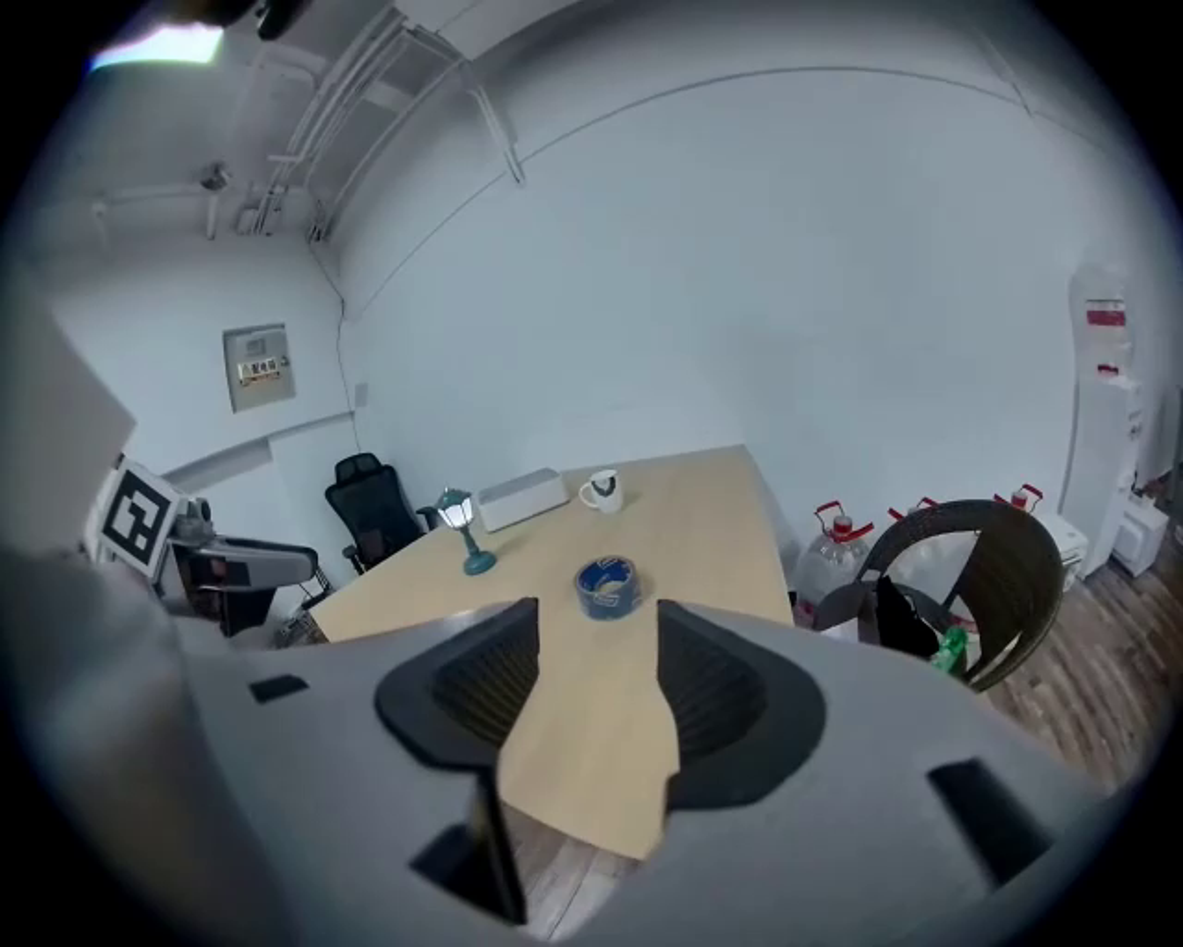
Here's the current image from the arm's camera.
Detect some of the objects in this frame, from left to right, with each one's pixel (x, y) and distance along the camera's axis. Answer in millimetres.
- black office chair: [366, 494], 1592 mm
- teal lamp: [453, 505], 520 mm
- white box: [501, 505], 751 mm
- white mug: [603, 491], 652 mm
- blue tape roll: [607, 587], 419 mm
- plastic water jug: [832, 561], 669 mm

